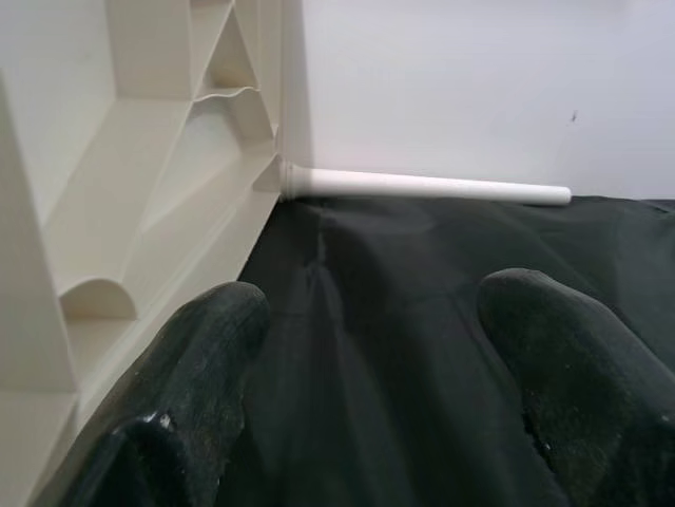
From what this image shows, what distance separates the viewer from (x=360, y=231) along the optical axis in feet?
1.42

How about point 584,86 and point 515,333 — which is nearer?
point 515,333

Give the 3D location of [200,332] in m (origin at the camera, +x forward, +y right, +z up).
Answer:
(0.072, -0.023, -0.014)

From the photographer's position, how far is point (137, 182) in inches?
6.78

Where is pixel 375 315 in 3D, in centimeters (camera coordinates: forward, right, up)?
(28.6, 2.6, -4.5)

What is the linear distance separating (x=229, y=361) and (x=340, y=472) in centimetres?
12.3

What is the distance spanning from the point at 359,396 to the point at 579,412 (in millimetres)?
157

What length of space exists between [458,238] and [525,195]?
0.712 feet

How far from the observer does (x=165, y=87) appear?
0.20 m

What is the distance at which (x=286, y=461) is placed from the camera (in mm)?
177

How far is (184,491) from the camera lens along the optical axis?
0.201 feet

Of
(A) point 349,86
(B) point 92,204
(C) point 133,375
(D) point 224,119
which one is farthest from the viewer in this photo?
(A) point 349,86

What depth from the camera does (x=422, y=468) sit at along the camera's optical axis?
0.18 metres

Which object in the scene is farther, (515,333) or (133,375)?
(515,333)

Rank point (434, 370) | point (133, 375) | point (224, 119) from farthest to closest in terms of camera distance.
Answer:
point (224, 119) → point (434, 370) → point (133, 375)

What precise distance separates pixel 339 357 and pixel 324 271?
113 millimetres

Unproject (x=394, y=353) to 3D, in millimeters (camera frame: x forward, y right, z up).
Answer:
(247, 33, -61)

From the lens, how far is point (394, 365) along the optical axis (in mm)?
237

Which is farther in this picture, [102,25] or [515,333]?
[102,25]

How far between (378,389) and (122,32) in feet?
0.68

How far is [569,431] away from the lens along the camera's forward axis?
7.0cm

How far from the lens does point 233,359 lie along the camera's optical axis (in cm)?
7.6

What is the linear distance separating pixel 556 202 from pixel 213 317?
2.008ft
